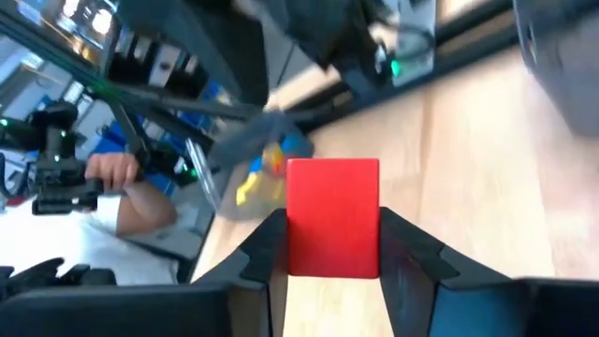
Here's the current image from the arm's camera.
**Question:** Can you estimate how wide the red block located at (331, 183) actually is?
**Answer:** 2.9 cm

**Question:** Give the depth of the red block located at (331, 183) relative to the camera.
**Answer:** 9.5 cm

